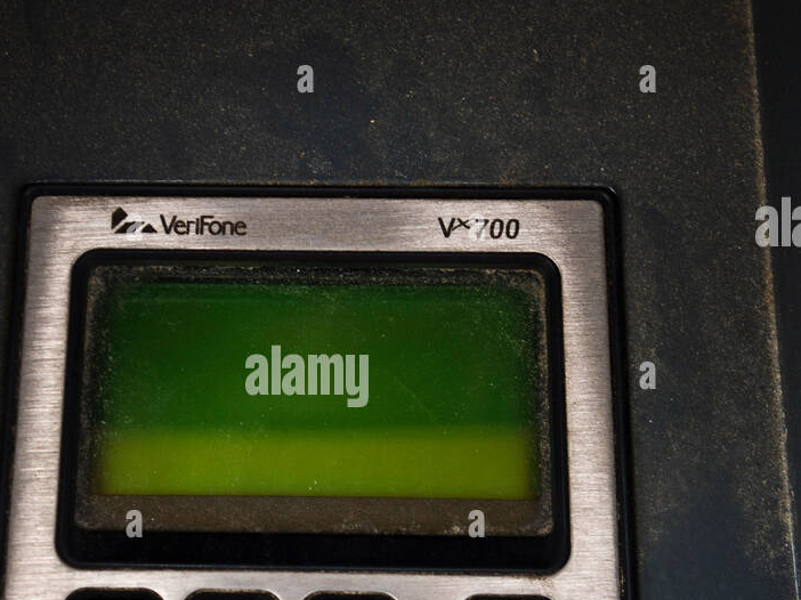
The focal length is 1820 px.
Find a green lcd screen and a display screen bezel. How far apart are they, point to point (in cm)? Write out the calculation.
Green lcd screen: at (316, 398), depth ≈ 31.4 cm
Display screen bezel: at (309, 543), depth ≈ 30.9 cm
Difference in the image plane ≈ 2.5 cm
Depth difference = 31.4 − 30.9 = 0.5 cm
Straight-line distance = √(difference in the image plane² + depth difference²) = √(2.5² + 0.5²) = 2.5 cm
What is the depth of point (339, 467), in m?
0.31
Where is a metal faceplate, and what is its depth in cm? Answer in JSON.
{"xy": [418, 599], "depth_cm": 30.7}
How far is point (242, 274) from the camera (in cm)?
32.3
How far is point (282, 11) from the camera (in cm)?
33.6
